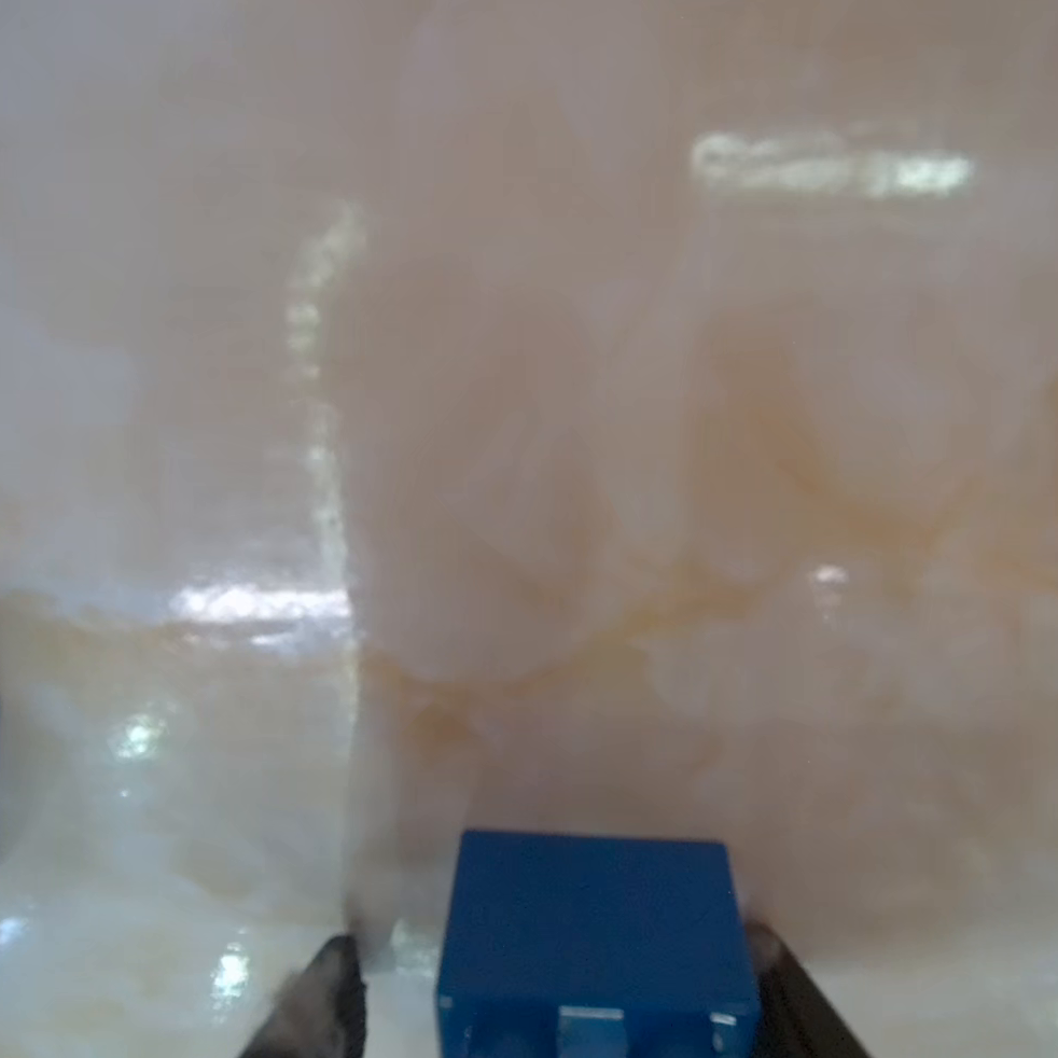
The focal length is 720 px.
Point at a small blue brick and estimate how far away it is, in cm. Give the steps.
Pixel: (598, 999)
Edge pixels: (440, 1032), (753, 1032)
Size in the image = 753 − 440 = 313 px
True size ≈ 3.1 cm
Distance = focal length × true size / size in the image = 720 × 3.1 / 313 = 7.1 cm
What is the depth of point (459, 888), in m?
0.080
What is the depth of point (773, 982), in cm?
8.7
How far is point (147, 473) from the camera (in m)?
0.070
